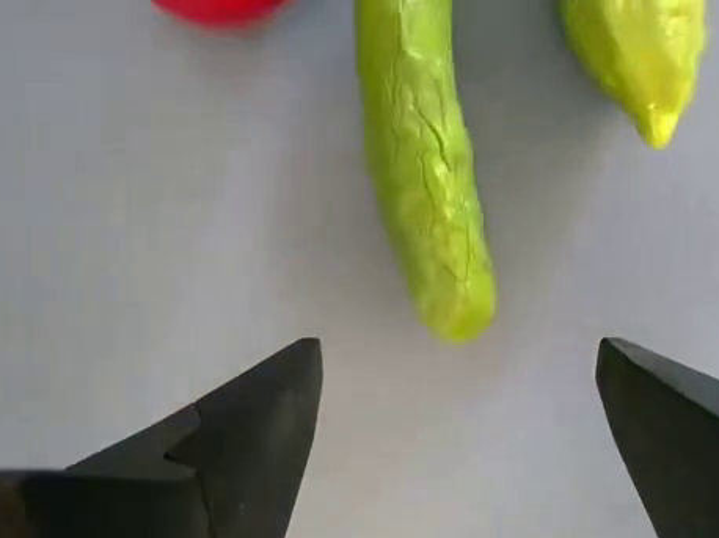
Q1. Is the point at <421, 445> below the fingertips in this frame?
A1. yes

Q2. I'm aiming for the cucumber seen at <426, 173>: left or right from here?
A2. left

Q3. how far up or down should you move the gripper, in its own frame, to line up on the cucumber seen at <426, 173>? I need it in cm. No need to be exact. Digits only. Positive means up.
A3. 3

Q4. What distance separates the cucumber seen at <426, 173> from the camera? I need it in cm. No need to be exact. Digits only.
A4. 18

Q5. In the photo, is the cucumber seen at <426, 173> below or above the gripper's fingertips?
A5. above

